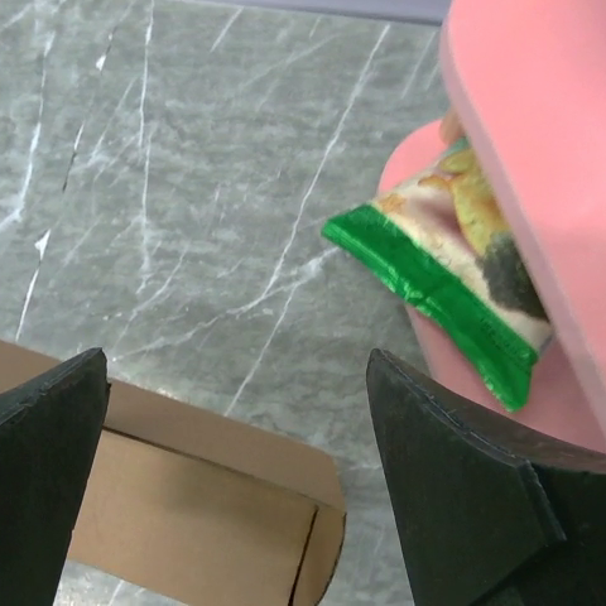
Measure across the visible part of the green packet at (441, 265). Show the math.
True size ≈ 16.5 cm
Endpoints: (395, 188), (523, 403)
Apparent size = √((523 − 395)² + (403 − 188)²) = 250 px
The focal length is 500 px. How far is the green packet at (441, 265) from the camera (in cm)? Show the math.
Distance = focal length × true size ÷ apparent size = 500 × 16.5 ÷ 250 = 33.0 cm
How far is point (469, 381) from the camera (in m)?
0.357
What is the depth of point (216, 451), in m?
0.200
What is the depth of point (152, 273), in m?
0.418
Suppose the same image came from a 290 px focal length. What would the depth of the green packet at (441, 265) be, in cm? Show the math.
Distance = focal length × true size ÷ apparent size = 290 × 16.5 ÷ 250 = 19.1 cm
